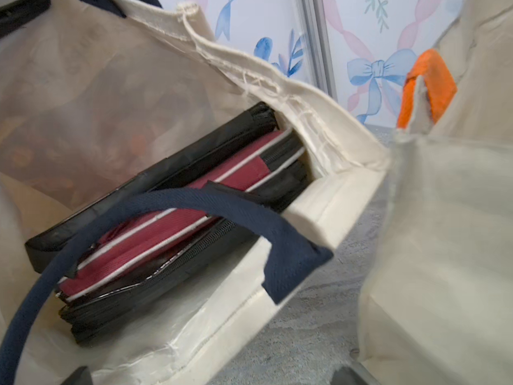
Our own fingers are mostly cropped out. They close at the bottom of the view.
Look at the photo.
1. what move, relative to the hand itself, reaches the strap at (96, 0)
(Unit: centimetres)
8.9 to the left, 13.1 up, 17.2 forward
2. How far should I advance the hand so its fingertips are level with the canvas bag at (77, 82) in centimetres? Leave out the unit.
19.9
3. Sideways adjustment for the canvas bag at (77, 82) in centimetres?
12.6 to the left
